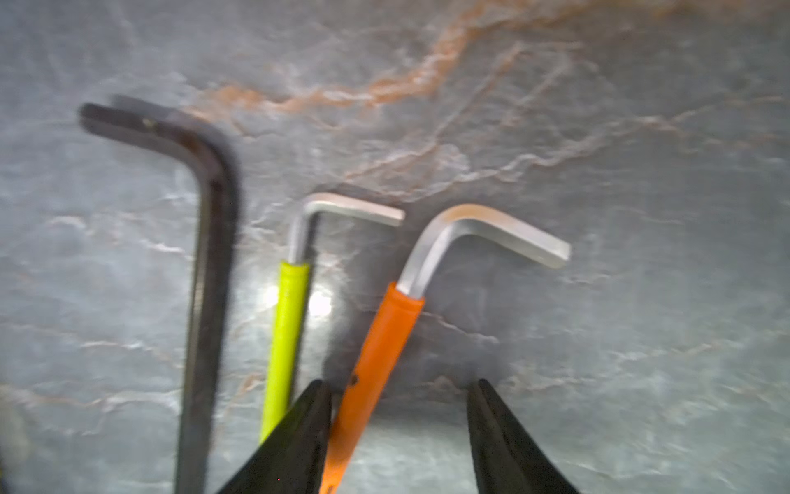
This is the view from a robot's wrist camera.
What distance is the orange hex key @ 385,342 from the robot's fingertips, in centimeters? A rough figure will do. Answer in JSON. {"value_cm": 3}
